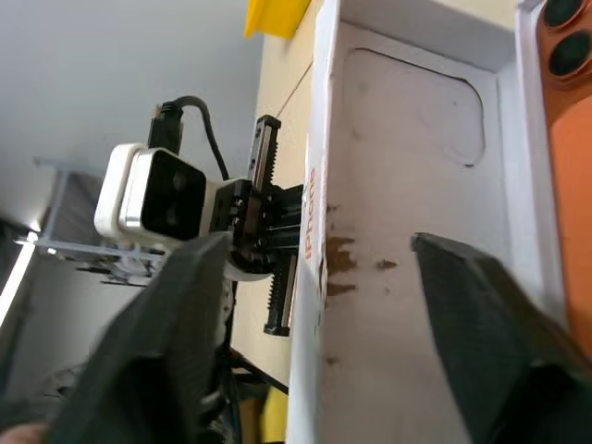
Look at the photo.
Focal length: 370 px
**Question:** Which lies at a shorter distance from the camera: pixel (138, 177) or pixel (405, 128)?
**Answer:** Pixel (405, 128)

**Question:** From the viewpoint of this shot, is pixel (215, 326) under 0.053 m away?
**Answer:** No

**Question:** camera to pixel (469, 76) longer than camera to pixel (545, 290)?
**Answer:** Yes

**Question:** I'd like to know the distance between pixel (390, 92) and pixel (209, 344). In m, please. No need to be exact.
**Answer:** 0.11 m

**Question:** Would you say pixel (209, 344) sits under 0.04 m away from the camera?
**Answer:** No

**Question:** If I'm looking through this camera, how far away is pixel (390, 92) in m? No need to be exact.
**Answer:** 0.14 m

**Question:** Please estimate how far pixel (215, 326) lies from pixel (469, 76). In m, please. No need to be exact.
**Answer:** 0.14 m

